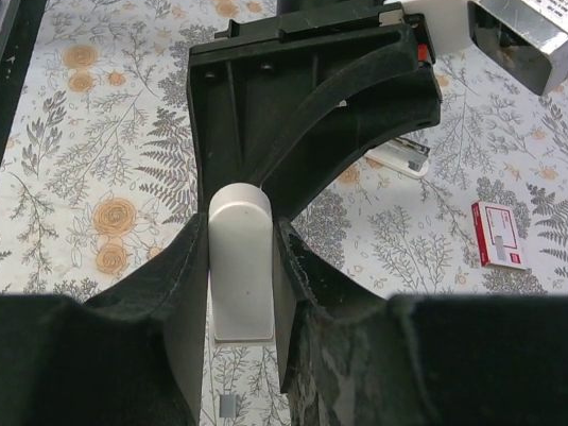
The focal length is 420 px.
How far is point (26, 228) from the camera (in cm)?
37.3
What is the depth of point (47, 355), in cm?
3.3
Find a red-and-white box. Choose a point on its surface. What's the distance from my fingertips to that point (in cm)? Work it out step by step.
Where the fingertips would meet: pixel (241, 227), depth ≈ 14.9 cm
Red-and-white box: pixel (500, 250), depth ≈ 40.1 cm
Forward = object depth − fingertip depth = 40.1 − 14.9 = 25.2 cm
Right of the fingertips ≈ 25.1 cm
Down from the fingertips ≈ 5.4 cm
Distance = √(forward² + right² + down²) = √(25.2² + 25.1² + 5.4²) = 36.0 cm
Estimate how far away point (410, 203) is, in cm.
43.2
